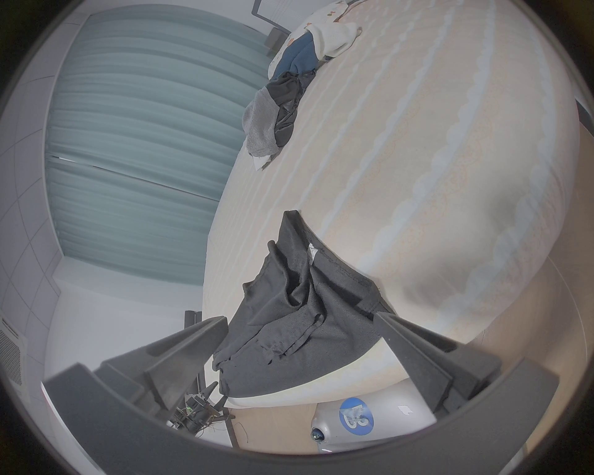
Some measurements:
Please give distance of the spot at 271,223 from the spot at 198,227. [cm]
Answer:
185.0 cm.
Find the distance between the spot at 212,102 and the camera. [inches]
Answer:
40.9 in.
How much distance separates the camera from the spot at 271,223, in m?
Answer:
0.327 m.
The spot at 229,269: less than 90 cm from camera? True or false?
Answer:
True.
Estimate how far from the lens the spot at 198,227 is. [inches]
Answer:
69.9 in.
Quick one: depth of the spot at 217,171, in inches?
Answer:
57.6 in.
